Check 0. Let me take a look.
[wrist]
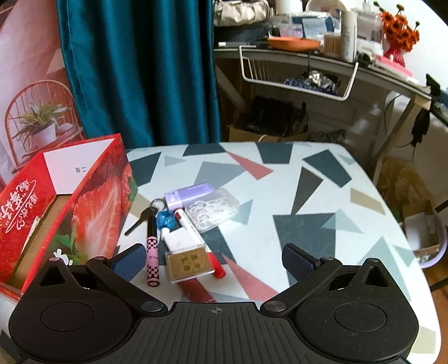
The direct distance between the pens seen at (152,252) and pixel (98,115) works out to 46.9 cm.
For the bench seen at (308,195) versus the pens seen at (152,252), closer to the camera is the pens.
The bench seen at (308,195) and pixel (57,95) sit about 119.0 cm from each other.
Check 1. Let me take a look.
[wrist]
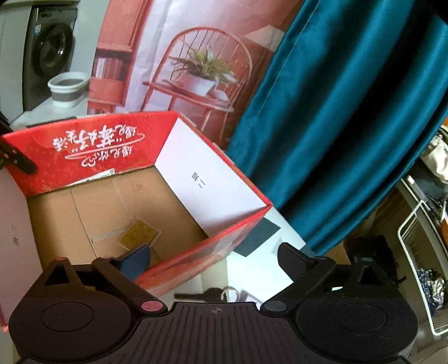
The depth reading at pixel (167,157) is 37.2 cm.
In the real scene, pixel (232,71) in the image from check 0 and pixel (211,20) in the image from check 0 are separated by 42.6 cm, point to point.
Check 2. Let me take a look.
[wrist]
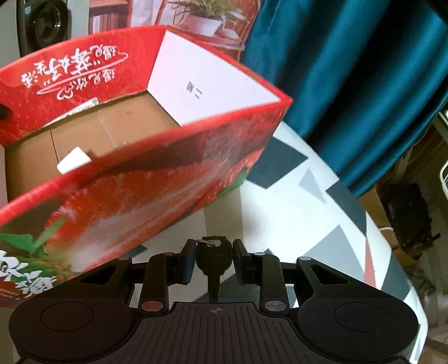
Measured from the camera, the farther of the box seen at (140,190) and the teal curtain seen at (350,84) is the teal curtain.
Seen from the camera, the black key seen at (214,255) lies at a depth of 12.0 cm.
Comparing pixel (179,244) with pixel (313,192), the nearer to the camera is pixel (179,244).
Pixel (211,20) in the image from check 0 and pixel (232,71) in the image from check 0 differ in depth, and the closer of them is pixel (211,20) in the image from check 0.
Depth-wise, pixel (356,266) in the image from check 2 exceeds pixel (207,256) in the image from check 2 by 12.7 cm.
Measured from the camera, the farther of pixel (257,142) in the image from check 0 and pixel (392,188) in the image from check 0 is pixel (392,188) in the image from check 0.
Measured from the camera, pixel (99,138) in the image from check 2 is 24.0 cm away.
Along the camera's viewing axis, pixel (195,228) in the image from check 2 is 22.3 cm out.
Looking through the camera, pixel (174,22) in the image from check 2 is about 67.2 cm away.
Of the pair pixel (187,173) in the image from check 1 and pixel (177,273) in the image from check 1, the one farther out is pixel (187,173) in the image from check 1.
